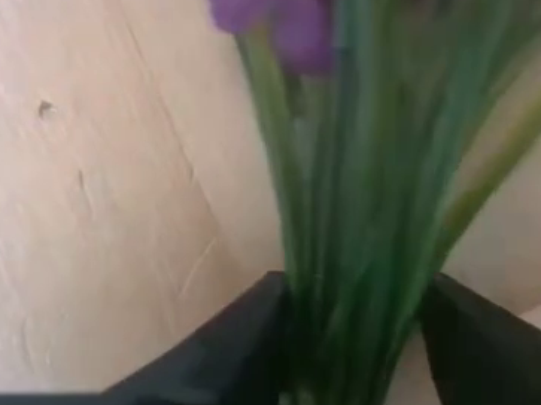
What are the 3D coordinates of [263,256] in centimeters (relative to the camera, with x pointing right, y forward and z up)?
(-0.1, 9.4, -1.1)

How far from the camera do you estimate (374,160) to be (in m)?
0.091

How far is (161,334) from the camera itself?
9.7 cm

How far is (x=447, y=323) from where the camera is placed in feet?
0.285

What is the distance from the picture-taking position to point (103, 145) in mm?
98

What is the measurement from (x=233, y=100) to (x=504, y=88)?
5.2 centimetres

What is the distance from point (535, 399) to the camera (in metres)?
0.060

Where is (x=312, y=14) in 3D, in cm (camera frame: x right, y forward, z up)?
(0.8, 9.2, 3.5)

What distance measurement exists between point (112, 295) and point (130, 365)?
0.57 inches

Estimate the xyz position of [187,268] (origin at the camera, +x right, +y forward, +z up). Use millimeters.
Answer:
(-16, 96, -13)

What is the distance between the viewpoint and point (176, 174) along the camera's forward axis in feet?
0.315

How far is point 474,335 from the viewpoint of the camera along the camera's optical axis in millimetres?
77

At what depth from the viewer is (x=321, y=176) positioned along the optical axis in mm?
92

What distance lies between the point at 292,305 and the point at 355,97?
0.042 m

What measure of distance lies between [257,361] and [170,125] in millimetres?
48

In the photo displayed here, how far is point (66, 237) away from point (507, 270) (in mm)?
87

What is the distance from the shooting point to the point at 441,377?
9.1 centimetres

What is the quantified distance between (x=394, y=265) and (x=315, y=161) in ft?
0.082
